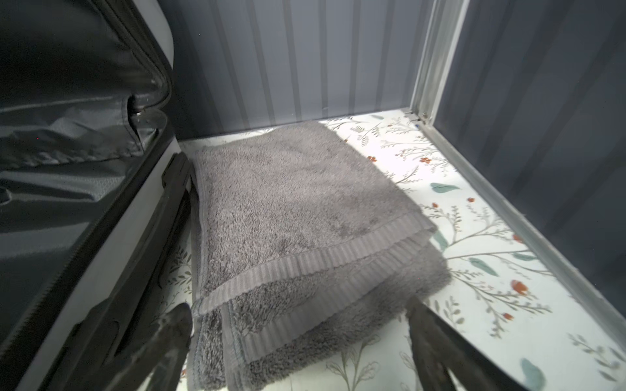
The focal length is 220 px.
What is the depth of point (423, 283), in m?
0.175
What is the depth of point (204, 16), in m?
0.351
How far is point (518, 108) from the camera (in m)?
0.275
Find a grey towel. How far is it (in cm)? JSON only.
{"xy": [316, 257], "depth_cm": 18.5}
